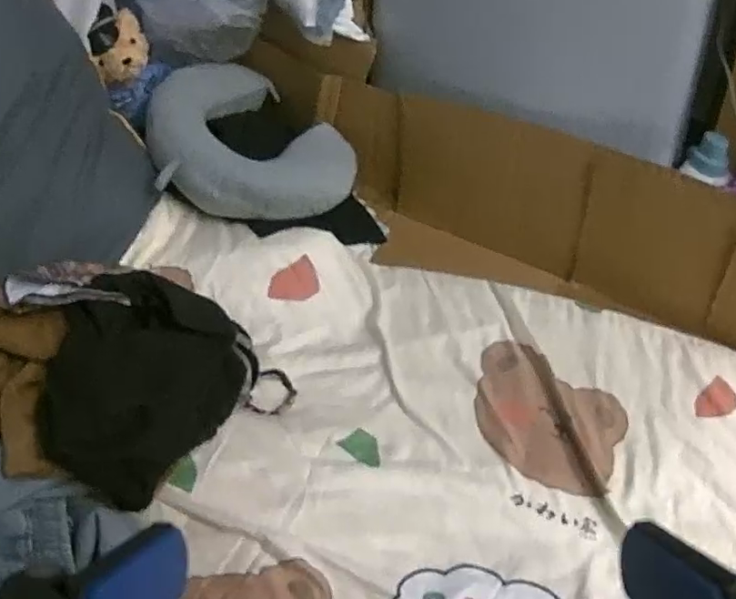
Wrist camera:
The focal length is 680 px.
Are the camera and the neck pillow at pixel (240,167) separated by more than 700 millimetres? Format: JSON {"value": true}
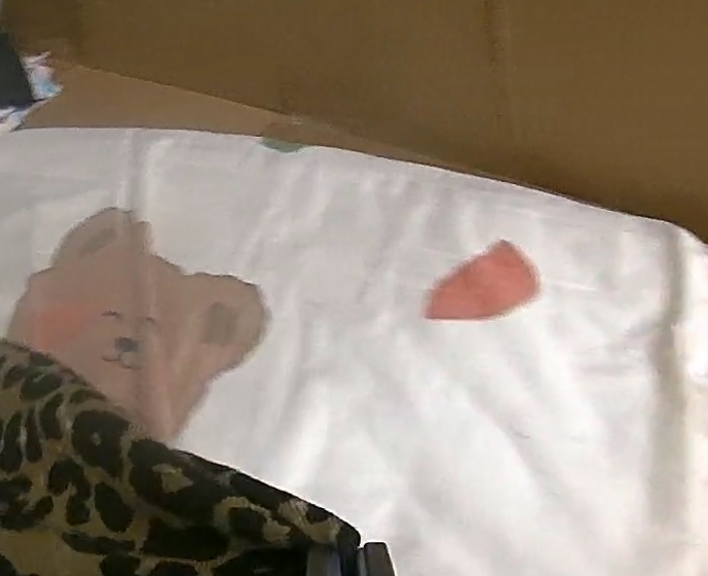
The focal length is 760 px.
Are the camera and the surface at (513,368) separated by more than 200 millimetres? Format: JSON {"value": true}
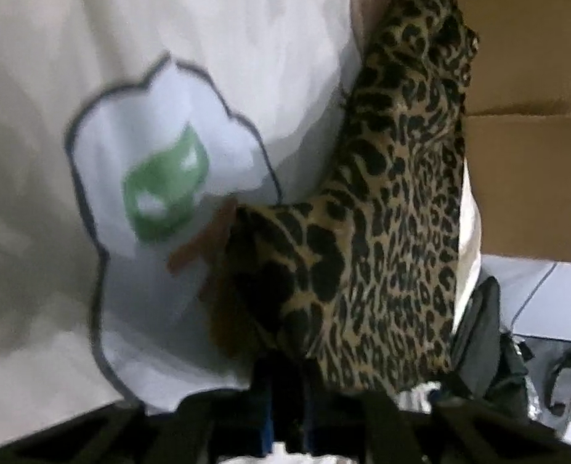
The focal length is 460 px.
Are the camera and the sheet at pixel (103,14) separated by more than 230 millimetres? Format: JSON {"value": false}
